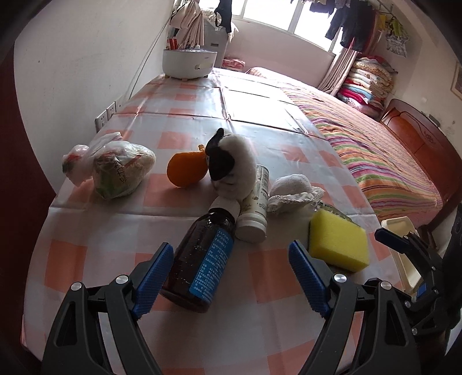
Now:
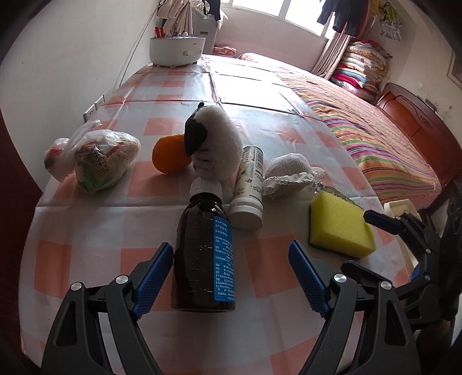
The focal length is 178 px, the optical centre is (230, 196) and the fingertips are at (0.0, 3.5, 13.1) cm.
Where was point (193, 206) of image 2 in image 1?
[203, 219]
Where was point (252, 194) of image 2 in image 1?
[258, 211]
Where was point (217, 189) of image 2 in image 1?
[234, 207]
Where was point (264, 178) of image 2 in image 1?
[269, 196]
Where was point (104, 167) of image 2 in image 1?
[122, 177]
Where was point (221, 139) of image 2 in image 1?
[244, 165]
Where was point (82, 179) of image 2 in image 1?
[100, 186]
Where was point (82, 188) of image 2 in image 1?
[100, 195]
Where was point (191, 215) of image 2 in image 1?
[198, 226]
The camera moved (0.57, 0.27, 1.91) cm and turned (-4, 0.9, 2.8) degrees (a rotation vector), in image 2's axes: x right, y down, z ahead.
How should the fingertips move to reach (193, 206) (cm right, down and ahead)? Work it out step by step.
Match in image 1: (203, 219)
Lens distortion: small
Corrected for the turn = (203, 219) rotated by (4, -0.9, -2.8) degrees = (201, 208)
Shift in x = 201 - 193 = 8 px, too small to triangulate
Estimated depth ≈ 13.2 cm
Right of the camera = (x - centre x) · depth / focal length = (193 - 230) · 13.2 / 178 = -2.7 cm
Down from the camera = (y - centre y) · depth / focal length = (206 - 196) · 13.2 / 178 = 0.7 cm
Offset = (right, down, depth) - fingertips = (-2.7, 0.7, 13.2) - (0.0, 3.5, 13.1) = (-2.7, -2.8, 0.1) cm
If I closed now, would that point be between the fingertips? no
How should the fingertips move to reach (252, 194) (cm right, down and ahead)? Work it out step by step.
Match in image 1: (258, 211)
Lens distortion: small
Corrected for the turn = (258, 211) rotated by (4, -0.9, -2.8) degrees = (255, 197)
Shift in x = 255 - 252 = 3 px, too small to triangulate
Estimated depth ≈ 16.2 cm
Right of the camera = (x - centre x) · depth / focal length = (252 - 230) · 16.2 / 178 = 2.0 cm
Down from the camera = (y - centre y) · depth / focal length = (194 - 196) · 16.2 / 178 = -0.2 cm
Offset = (right, down, depth) - fingertips = (2.0, -0.2, 16.2) - (0.0, 3.5, 13.1) = (2.0, -3.7, 3.1) cm
If I closed now, would that point be between the fingertips? no
